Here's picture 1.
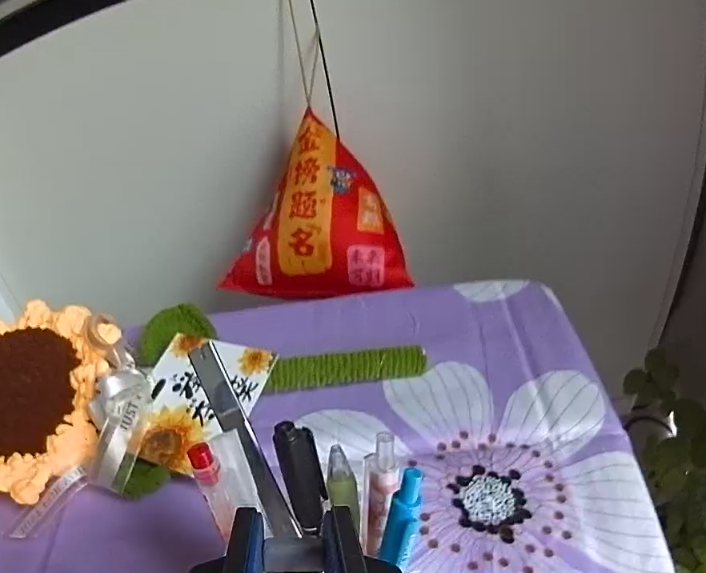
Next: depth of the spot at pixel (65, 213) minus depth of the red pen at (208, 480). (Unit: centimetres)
42.5
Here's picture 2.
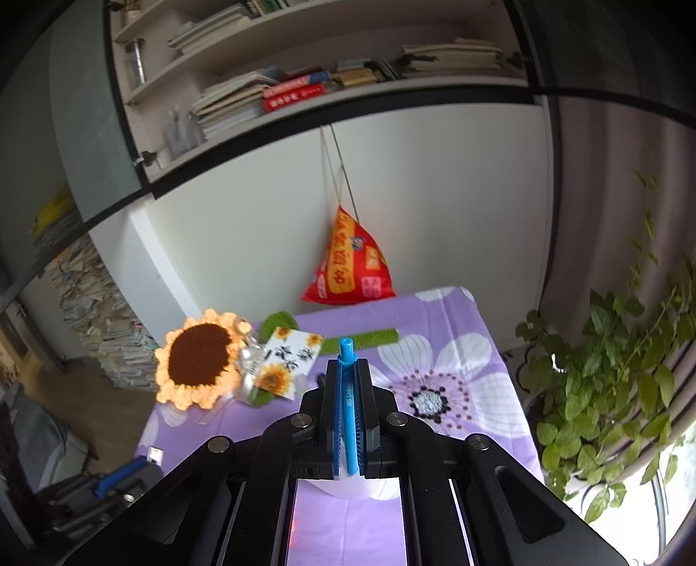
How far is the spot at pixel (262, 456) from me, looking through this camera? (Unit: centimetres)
6.2
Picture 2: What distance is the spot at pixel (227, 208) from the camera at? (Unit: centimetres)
57.0
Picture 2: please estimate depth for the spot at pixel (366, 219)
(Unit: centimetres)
59.0
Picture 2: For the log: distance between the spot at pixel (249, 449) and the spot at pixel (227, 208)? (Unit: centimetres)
61.9
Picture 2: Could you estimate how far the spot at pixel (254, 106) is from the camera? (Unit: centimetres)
47.7
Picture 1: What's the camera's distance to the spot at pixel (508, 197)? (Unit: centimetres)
61.5
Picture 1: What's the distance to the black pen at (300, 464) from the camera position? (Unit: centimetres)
15.5
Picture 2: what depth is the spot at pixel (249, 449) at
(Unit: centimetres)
6.7
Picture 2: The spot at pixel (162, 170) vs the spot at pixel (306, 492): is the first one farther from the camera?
Yes
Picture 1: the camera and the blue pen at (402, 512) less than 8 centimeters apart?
No
